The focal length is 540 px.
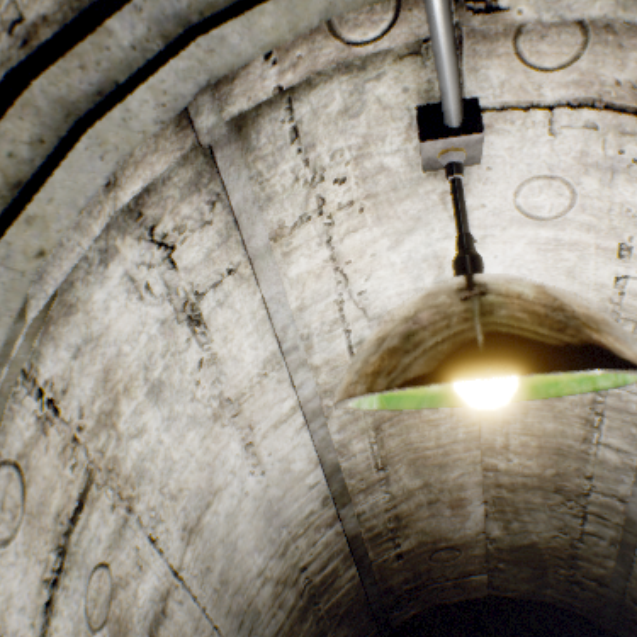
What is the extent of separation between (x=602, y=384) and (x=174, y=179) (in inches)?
31.9

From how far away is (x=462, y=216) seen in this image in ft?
3.03

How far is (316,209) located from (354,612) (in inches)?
63.6

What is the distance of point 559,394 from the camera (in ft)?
3.25

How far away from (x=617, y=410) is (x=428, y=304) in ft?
2.89

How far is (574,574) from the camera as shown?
195cm

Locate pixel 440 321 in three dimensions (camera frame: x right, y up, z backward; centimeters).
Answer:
(16, 0, -72)

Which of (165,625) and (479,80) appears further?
(165,625)

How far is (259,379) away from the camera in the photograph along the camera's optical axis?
126cm

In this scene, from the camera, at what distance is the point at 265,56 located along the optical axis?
32.8 inches

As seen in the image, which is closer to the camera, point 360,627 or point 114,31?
point 114,31

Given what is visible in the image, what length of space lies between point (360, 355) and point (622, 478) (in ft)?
3.74

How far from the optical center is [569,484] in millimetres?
1628

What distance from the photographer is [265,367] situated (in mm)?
1253

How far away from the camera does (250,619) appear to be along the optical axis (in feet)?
5.45

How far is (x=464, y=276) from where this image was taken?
83 cm

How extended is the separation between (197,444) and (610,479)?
1.15 meters

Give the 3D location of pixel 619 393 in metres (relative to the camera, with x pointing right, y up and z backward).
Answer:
(0.74, -0.18, -1.31)

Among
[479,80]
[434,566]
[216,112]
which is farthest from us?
[434,566]

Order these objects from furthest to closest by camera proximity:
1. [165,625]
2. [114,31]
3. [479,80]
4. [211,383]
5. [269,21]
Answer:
[165,625] > [211,383] > [479,80] > [269,21] > [114,31]

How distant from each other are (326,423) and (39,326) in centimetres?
75

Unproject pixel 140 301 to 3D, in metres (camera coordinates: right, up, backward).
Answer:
(-0.32, 0.04, -1.01)

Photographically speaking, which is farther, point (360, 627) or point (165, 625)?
point (360, 627)
